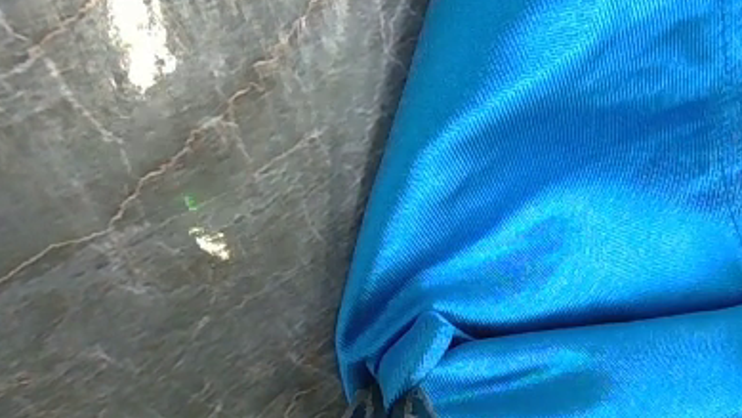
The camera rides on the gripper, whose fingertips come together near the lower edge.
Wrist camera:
- Distance from the end of the fingers to the cloth at (702, 88), please. (in meters) Tell me briefly.
- It measures 0.098 metres.
